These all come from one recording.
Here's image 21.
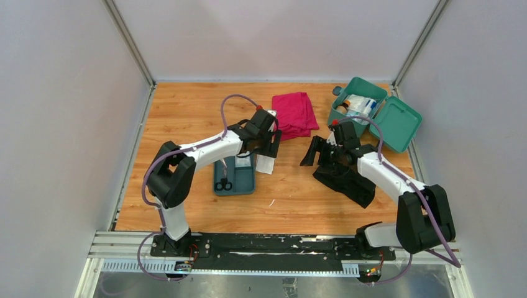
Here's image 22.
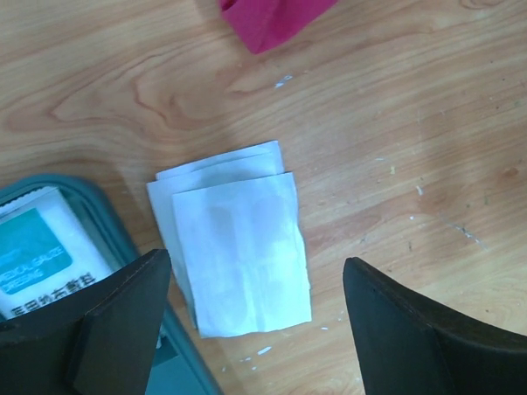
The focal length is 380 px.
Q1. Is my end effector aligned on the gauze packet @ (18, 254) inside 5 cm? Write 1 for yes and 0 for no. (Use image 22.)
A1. 0

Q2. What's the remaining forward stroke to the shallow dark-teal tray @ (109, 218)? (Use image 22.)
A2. 2.4 cm

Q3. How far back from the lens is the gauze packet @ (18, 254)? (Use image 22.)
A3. 17.4 cm

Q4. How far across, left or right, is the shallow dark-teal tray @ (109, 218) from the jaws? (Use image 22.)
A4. 6.6 cm to the left

